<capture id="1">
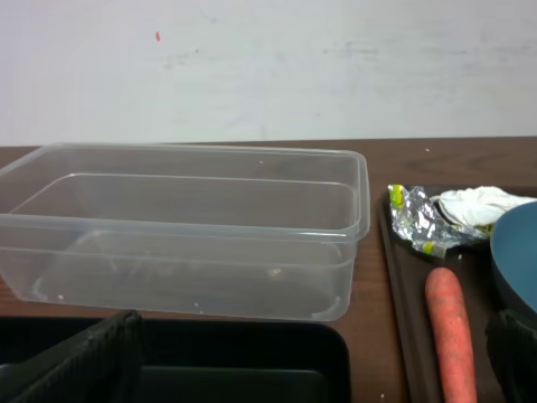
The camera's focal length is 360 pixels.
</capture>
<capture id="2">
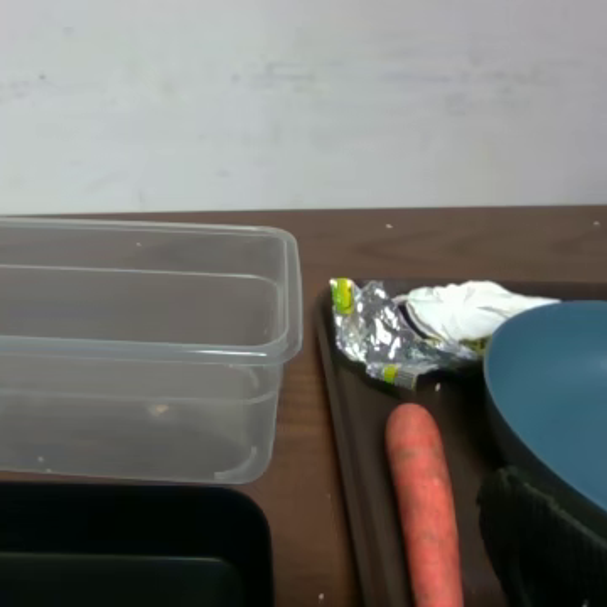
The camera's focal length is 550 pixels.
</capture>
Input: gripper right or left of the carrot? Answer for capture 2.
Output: Left
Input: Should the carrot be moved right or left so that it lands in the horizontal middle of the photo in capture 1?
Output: Left
